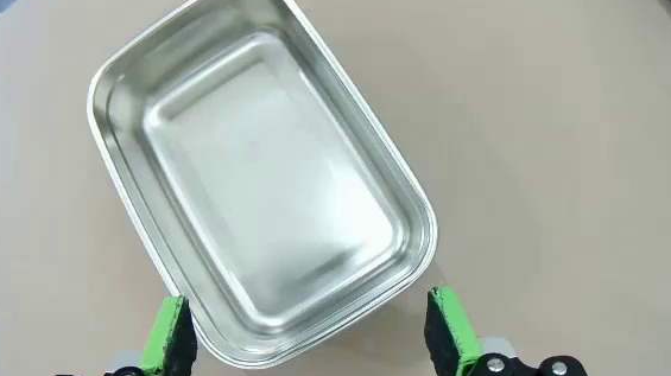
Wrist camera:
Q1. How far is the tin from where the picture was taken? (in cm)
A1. 25.5 centimetres

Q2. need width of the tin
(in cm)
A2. 13.0 centimetres

